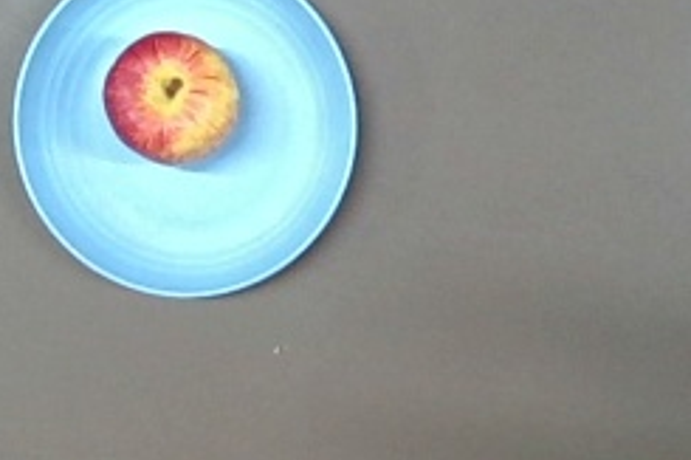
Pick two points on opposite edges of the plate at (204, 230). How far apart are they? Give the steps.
True size: about 19.9 cm
Edges: (15, 124), (356, 124)
Size in pixels = 356 - 15 = 341 px
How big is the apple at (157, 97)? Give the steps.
True size: about 7.1 cm
Edges: (105, 97), (238, 97)
Size in pixels = 238 - 105 = 133 px
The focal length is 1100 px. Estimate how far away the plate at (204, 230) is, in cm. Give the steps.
Depth = focal length * true size / size in pixels = 1100 * 19.9 / 341 = 64.2 cm
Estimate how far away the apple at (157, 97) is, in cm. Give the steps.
Depth = focal length * true size / size in pixels = 1100 * 7.1 / 133 = 58.7 cm
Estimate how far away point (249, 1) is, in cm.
63.0
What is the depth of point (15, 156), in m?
0.66
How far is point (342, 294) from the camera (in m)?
0.66
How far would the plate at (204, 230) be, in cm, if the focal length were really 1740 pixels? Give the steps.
Depth = focal length * true size / size in pixels = 1740 * 19.9 / 341 = 101.5 cm
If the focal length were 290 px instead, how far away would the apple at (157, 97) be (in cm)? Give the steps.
Depth = focal length * true size / size in pixels = 290 * 7.1 / 133 = 15.5 cm
